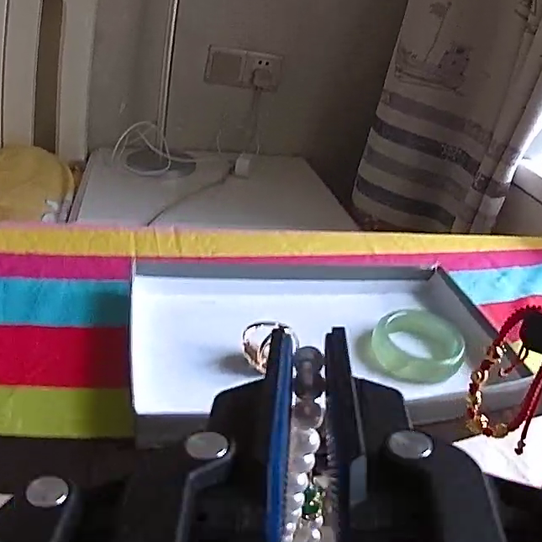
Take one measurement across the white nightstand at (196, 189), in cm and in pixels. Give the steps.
Real span ~ 51.3 cm
Endpoints: (80, 186), (331, 194)
Apparent span = sqrt((331 - 80)**2 + (194 - 186)**2) = 251 px
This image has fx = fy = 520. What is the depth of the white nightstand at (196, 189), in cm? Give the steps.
Depth = focal length * real span / apparent span = 520 * 51.3 / 251 = 106.3 cm
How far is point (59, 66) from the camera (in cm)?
98.0
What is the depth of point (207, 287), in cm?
43.3
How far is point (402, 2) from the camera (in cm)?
118.1
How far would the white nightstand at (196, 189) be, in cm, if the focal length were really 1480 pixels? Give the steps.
Depth = focal length * real span / apparent span = 1480 * 51.3 / 251 = 302.5 cm
